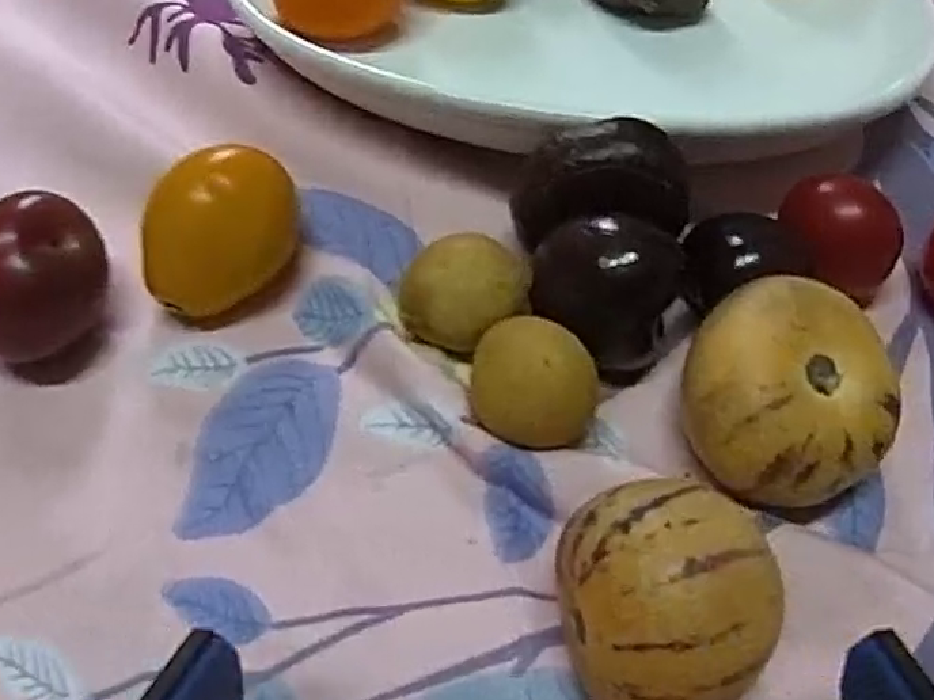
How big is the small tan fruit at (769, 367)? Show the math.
Actual span ≈ 4.4 cm
Edge pixels: (725, 300), (849, 486)
Span in pixels = √((849 − 725)² + (486 − 300)²) = 224 px
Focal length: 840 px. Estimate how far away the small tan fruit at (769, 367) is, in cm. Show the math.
Depth = focal length × actual span / span in pixels = 840 × 4.4 / 224 = 16.5 cm
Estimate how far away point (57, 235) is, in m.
0.17
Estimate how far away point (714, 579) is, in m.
0.12
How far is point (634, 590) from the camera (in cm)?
12.0
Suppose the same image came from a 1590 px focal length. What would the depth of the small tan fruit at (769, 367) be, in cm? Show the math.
Depth = focal length × actual span / span in pixels = 1590 × 4.4 / 224 = 31.2 cm
